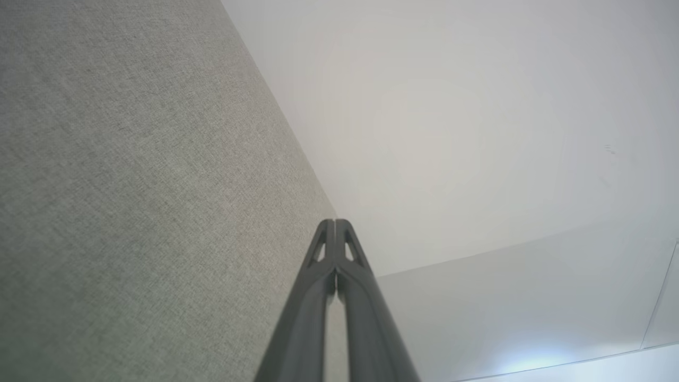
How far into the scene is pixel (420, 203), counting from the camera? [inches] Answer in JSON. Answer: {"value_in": 28.7}
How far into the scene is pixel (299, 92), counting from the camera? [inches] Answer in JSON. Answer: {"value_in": 23.6}
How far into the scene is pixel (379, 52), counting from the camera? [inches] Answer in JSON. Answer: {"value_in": 21.3}
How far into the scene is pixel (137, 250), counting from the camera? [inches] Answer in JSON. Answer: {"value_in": 5.8}
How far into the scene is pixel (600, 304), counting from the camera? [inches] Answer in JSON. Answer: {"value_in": 29.4}
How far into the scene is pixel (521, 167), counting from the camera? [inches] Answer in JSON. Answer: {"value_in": 24.9}
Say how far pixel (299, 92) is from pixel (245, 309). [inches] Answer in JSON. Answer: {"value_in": 19.6}
